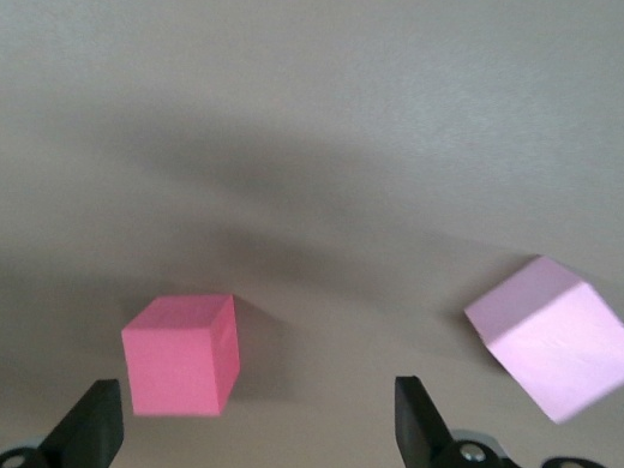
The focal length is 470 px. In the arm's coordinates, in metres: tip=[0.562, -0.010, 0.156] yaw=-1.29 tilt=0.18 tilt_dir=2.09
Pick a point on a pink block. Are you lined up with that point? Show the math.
Pink block: at (544, 322)
Where the gripper would land: (312, 265)
Error right in the picture ≈ 0.133 m
Error up in the picture ≈ -0.012 m
Picture right, in the arm's axes = (cos(yaw), sin(yaw)) = (cos(-1.29), sin(-1.29)) = (0.277, -0.961)
Picture up, in the arm's axes = (-sin(yaw), cos(yaw)) = (0.961, 0.277)
Move = error right · picture right + error up · picture up = 0.133 · (0.277, -0.961) + (-0.012) · (0.961, 0.277) = (0.025, -0.131) m
Goal = tip + move = (0.562, -0.010) + (0.025, -0.131) = (0.587, -0.141) m
Distance to move = √(0.025² + (-0.131)²) = 0.133 m
Lined up (within 0.02 m)? 0.133 ≥ 0.02, so no
